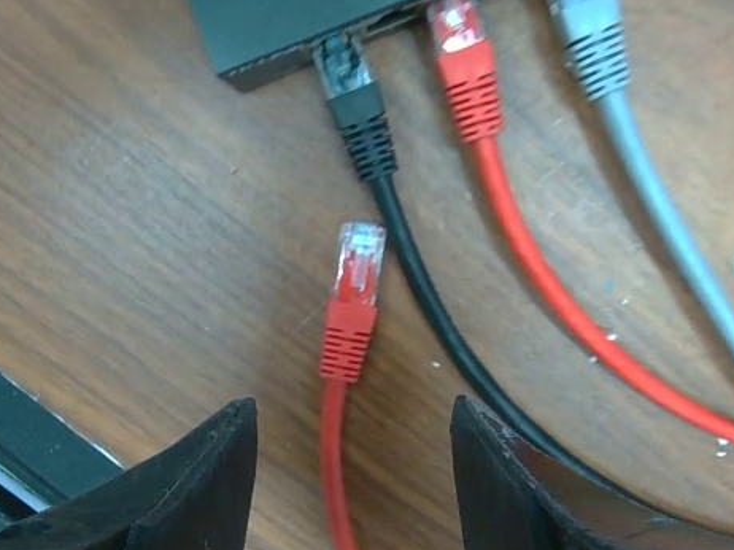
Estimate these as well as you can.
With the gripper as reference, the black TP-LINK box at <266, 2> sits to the left.
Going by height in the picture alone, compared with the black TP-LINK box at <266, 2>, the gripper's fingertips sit lower.
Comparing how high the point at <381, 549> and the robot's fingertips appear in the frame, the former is lower.
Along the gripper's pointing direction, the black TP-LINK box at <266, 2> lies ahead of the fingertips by 64mm.
